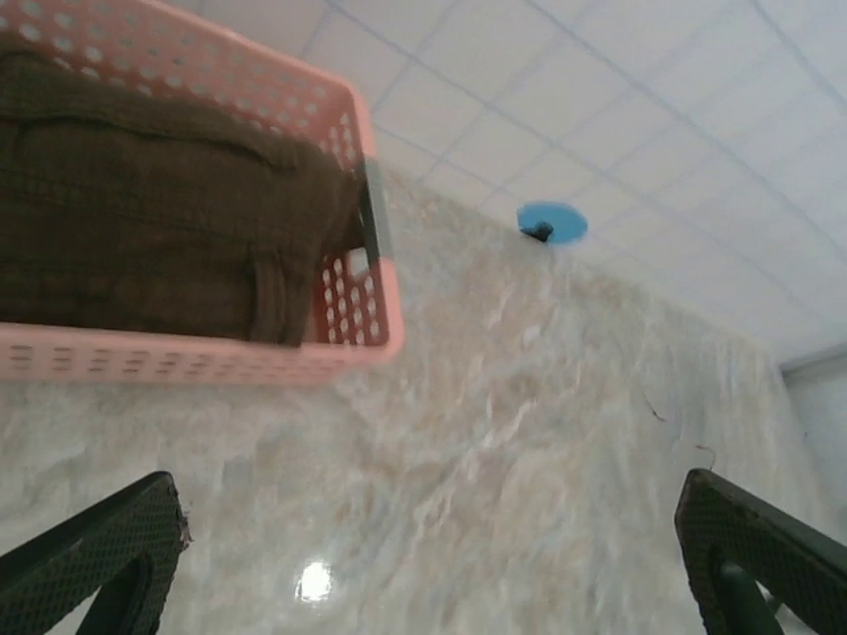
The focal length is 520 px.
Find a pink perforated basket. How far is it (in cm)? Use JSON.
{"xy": [200, 357], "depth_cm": 24.0}
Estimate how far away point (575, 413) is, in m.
0.497
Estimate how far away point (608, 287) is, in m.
0.631
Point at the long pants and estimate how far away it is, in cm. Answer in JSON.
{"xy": [146, 225], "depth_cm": 23.8}
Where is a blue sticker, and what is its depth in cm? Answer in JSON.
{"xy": [552, 221], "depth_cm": 55.9}
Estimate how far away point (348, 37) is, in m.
0.374
